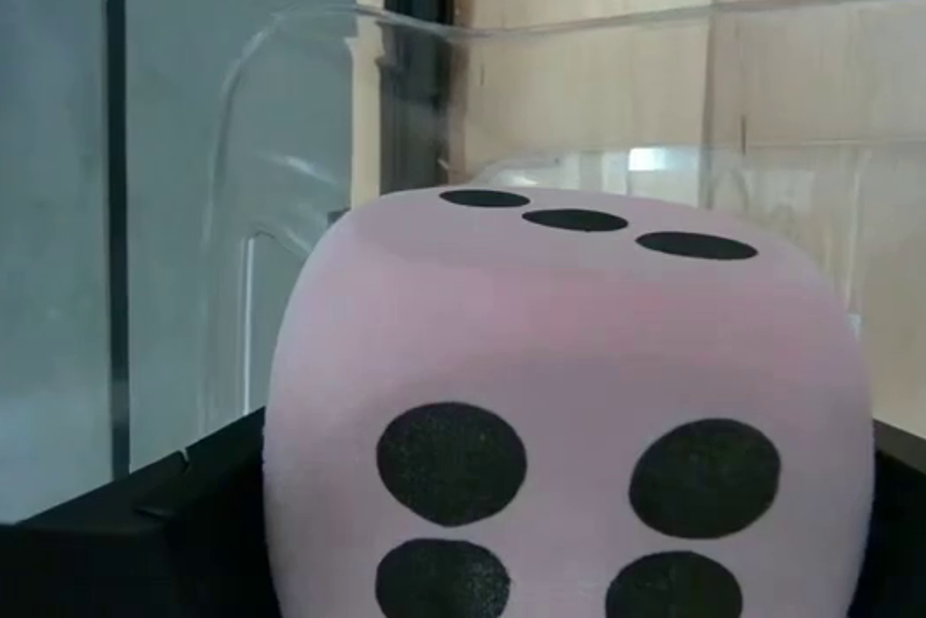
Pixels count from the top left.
What depth would a depth sensor at the camera report for the pink die? [meters]
Answer:
0.060m or so.
